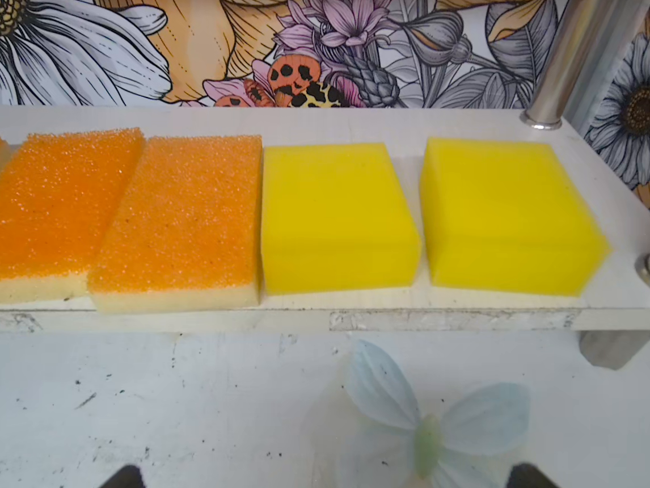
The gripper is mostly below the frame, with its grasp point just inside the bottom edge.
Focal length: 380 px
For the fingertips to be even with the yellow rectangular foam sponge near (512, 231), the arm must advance 0.099 m.
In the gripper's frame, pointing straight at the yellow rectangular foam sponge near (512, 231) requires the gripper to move up.
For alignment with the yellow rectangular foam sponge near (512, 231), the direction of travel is right.
